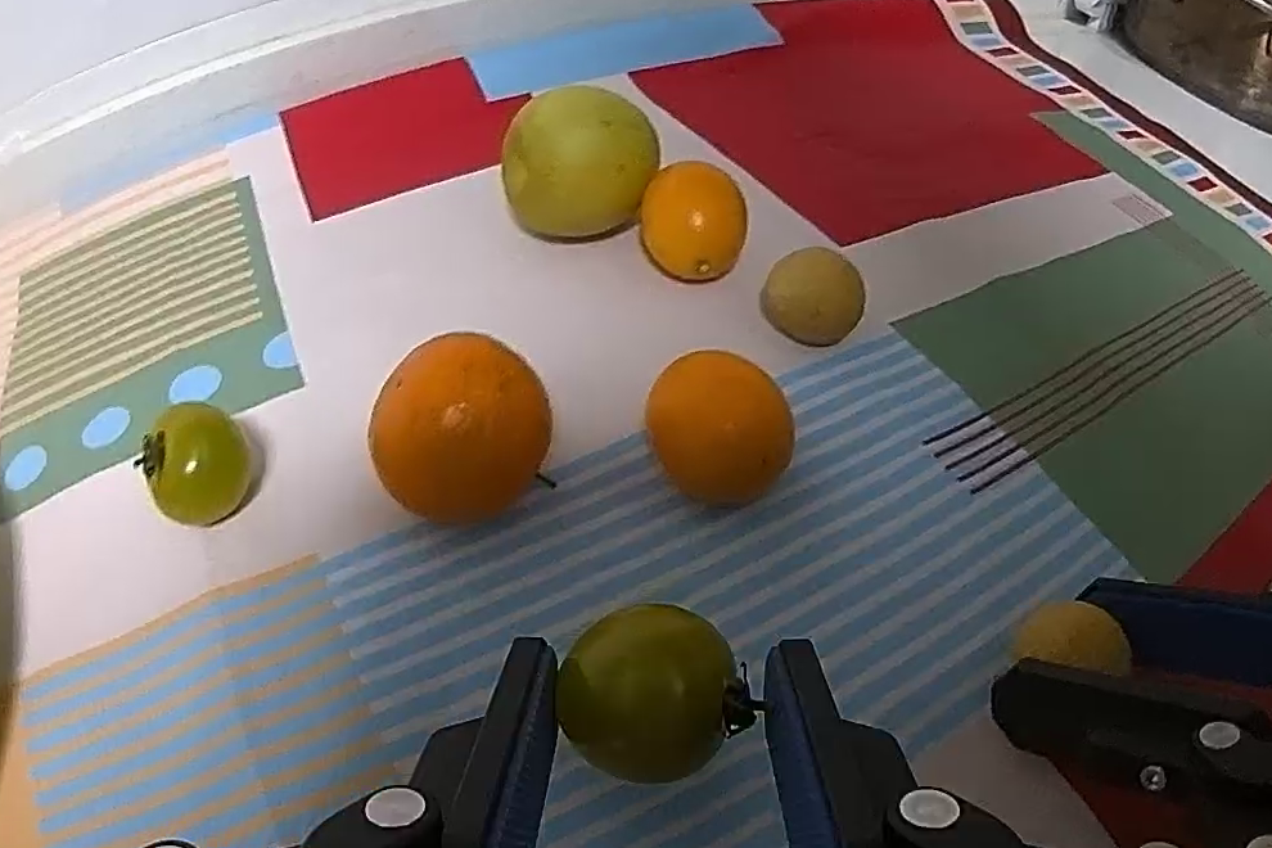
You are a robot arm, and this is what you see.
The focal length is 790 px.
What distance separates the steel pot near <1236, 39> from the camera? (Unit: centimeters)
37.8 centimeters.
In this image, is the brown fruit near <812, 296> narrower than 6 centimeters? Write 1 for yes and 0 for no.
1
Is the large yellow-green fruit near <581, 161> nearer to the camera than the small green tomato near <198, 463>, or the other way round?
The small green tomato.
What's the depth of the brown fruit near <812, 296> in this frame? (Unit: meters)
0.207 meters.
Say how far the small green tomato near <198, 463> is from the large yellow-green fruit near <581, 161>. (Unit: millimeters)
135 millimeters.
